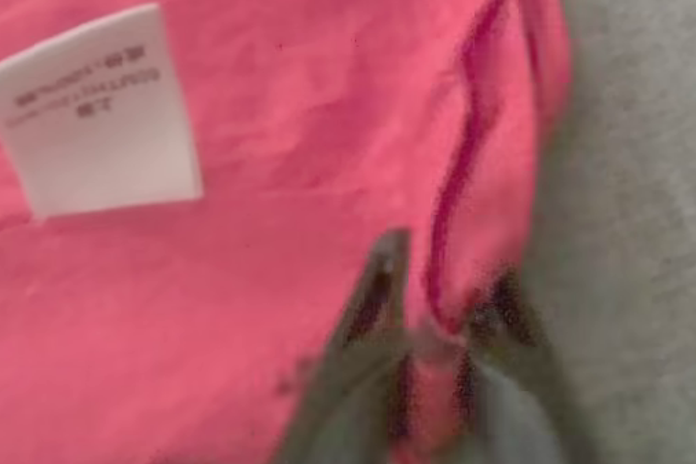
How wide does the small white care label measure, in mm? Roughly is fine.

About 27 millimeters.

